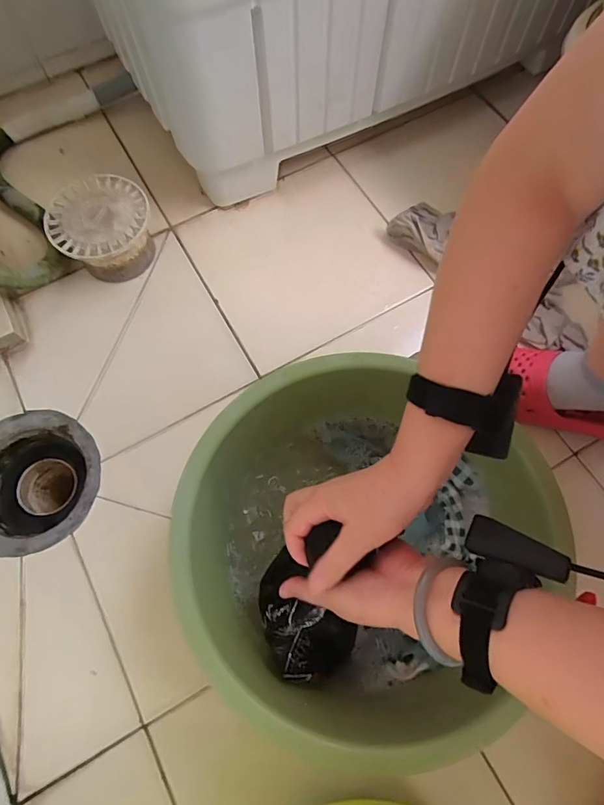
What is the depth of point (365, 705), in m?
0.42
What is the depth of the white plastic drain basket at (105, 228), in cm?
66.6
